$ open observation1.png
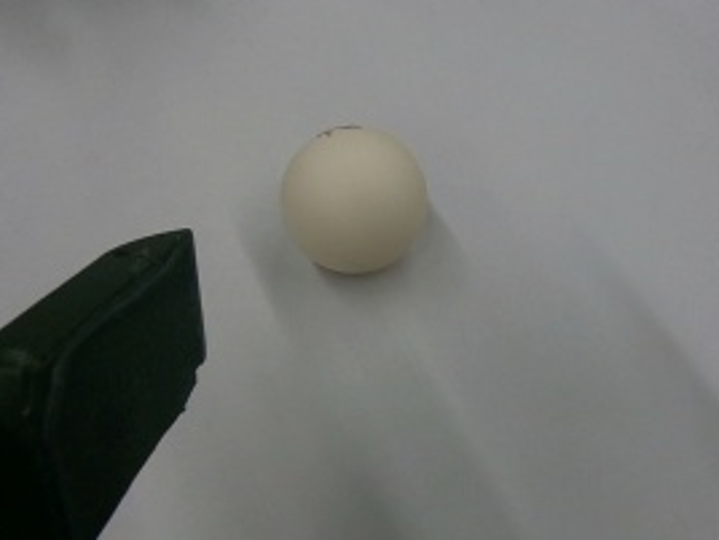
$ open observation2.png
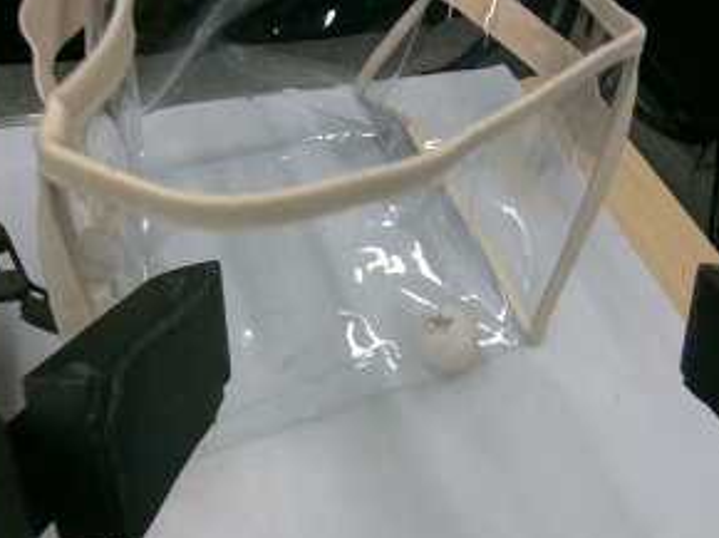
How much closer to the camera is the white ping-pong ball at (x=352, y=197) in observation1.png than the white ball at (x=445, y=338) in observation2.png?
17.4 cm
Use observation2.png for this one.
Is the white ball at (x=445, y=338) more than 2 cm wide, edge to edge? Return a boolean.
true
